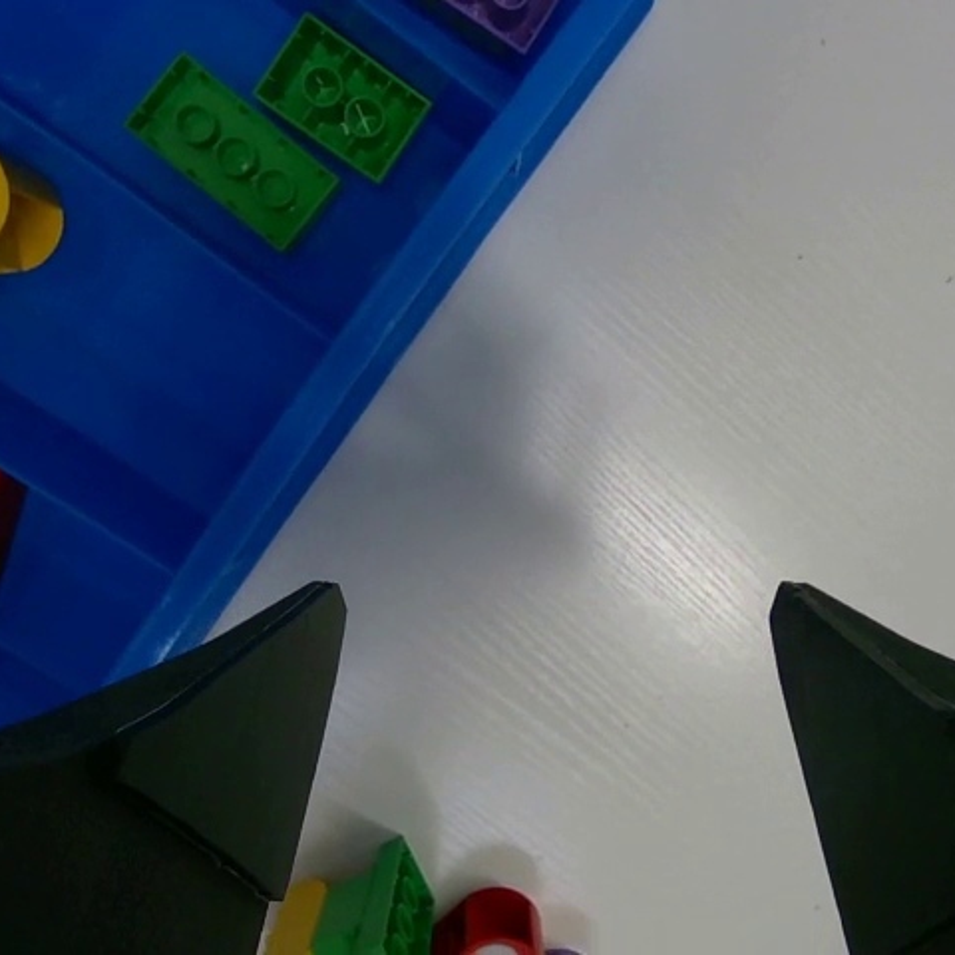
Reading the photo row by row from the bottom, which of the yellow block @ (305, 900) or the green lego @ (193, 120) would you reach first?
The yellow block
Reading this photo left to right like a line of text, which comes first, the green lego @ (193, 120) or the green brick @ (377, 914)?
The green lego
In the camera's view, should the gripper head right or left to get from the green brick @ (377, 914) to the green lego @ (193, 120)?
Left
